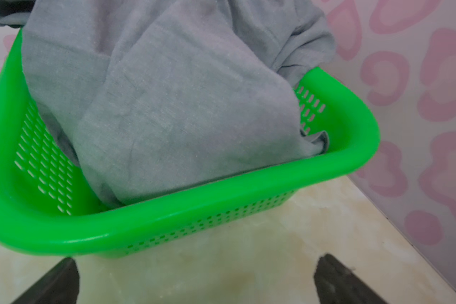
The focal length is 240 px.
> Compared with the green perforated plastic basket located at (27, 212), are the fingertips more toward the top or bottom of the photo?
bottom
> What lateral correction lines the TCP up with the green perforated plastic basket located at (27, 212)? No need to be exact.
7 cm left
